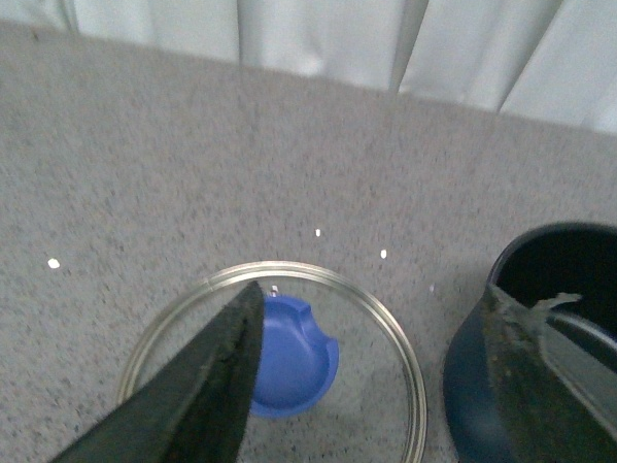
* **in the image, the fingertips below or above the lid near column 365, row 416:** above
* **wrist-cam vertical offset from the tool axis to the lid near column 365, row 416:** down by 14.0 centimetres
